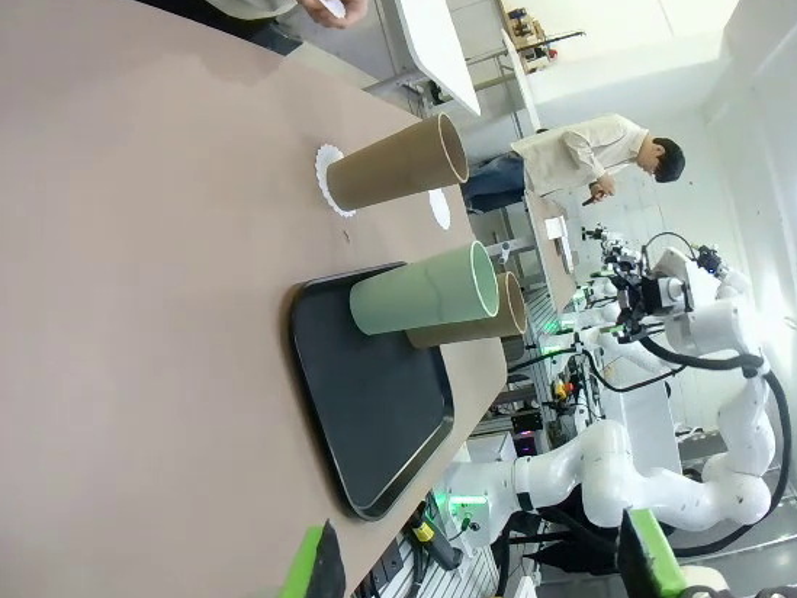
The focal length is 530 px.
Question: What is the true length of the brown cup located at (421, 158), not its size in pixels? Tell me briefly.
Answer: Approximately 17 cm.

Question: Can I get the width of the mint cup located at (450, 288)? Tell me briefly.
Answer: Just about 7 cm.

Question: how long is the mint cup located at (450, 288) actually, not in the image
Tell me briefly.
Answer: Estimated 17 cm.

